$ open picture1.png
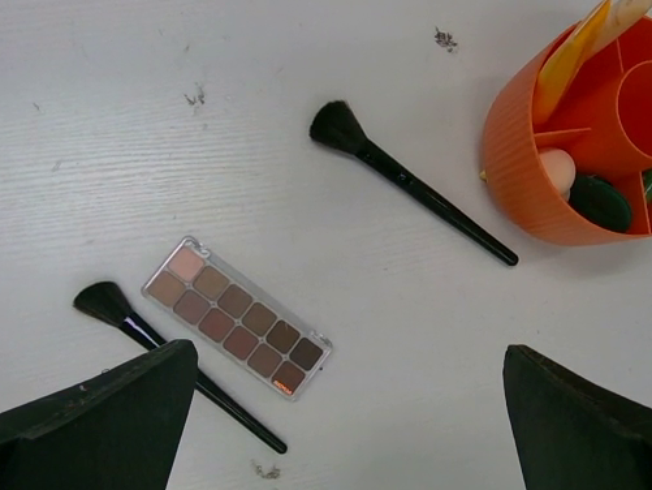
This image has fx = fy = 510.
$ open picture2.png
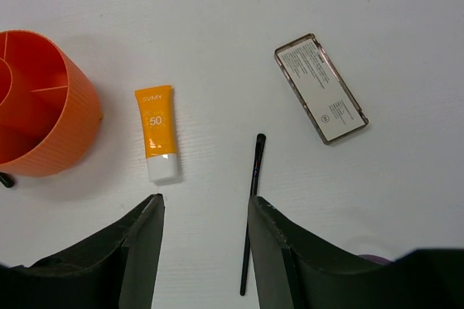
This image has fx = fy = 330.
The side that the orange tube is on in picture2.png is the left.
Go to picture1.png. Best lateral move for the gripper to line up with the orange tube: right.
